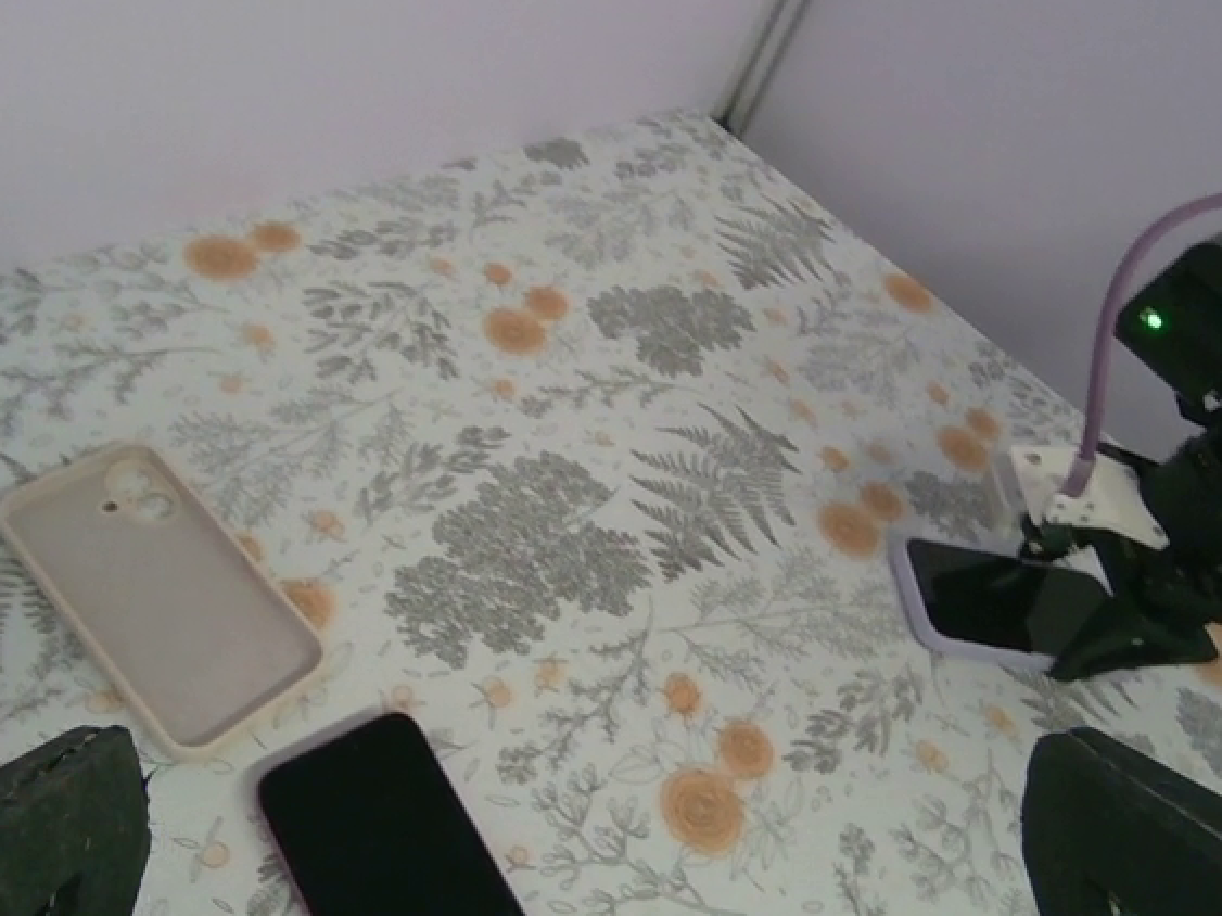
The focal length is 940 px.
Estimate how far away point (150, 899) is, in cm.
33.4
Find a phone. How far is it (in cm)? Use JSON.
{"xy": [400, 886], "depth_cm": 35.5}
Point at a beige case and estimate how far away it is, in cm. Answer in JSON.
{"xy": [202, 643], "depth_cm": 39.9}
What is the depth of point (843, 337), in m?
0.70
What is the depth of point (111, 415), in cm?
46.3
